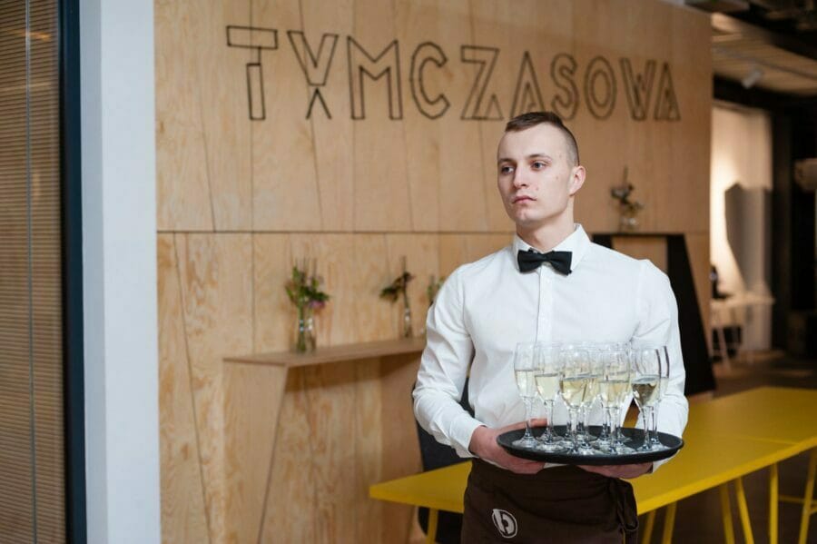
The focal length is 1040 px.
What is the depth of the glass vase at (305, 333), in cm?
451.6
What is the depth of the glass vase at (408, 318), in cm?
509.4
